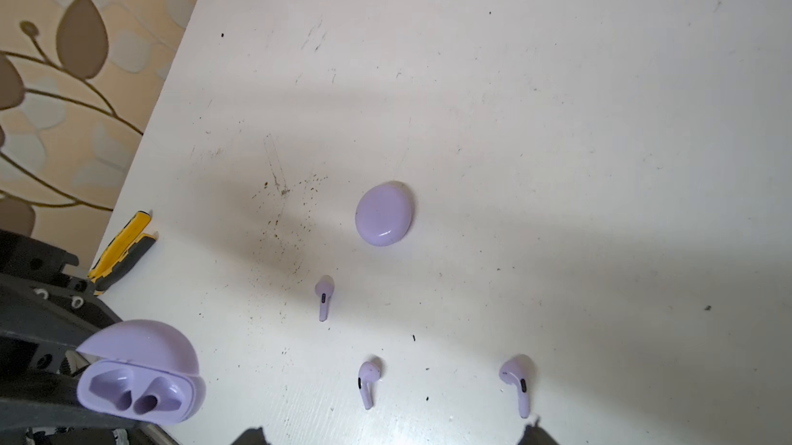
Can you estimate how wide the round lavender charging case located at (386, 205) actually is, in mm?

49 millimetres

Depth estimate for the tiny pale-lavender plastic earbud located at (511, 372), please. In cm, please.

20.5 centimetres

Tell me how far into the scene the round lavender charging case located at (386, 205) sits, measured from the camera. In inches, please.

10.4 inches

